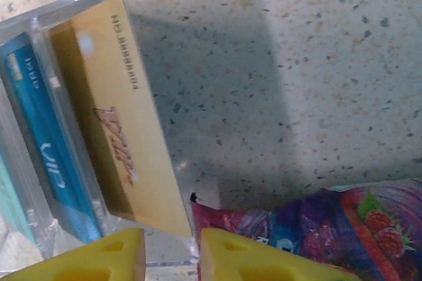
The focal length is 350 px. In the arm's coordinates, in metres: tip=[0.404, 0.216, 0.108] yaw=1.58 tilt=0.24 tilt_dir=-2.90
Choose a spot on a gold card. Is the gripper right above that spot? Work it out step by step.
Gold card: at (122, 139)
Going straight down, the gripper lands at: (177, 197)
Offset right in the image: about -0.020 m
Offset up in the image: about 0.016 m
Image right, in the arm's axes = (cos(yaw), sin(yaw)) = (cos(1.58), sin(1.58)) = (-0.009, 1.000)
Image up, in the arm's axes = (-sin(yaw), cos(yaw)) = (-1.000, -0.009)
Move = offset right * image right + offset up * image up = -0.020 * (-0.009, 1.000) + 0.016 * (-1.000, -0.009) = (-0.016, -0.020) m
New position = tip + move = (0.404, 0.216) + (-0.016, -0.020) = (0.388, 0.196) m
Length of the move = sqrt((-0.016)^2 + (-0.020)^2) = 0.026 m
Lined up (within 0.02 m)? 0.026 >= 0.02, so no
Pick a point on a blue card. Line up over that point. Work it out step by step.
Blue card: at (50, 155)
Going straight down, the gripper lands at: (177, 197)
Offset right in the image: about -0.053 m
Offset up in the image: about 0.005 m
Image right, in the arm's axes = (cos(yaw), sin(yaw)) = (cos(1.58), sin(1.58)) = (-0.009, 1.000)
Image up, in the arm's axes = (-sin(yaw), cos(yaw)) = (-1.000, -0.009)
Move = offset right * image right + offset up * image up = -0.053 * (-0.009, 1.000) + 0.005 * (-1.000, -0.009) = (-0.005, -0.053) m
New position = tip + move = (0.404, 0.216) + (-0.005, -0.053) = (0.399, 0.163) m
Length of the move = sqrt((-0.005)^2 + (-0.053)^2) = 0.053 m
Lined up before the move (within 0.02 m)? 0.053 >= 0.02, so no
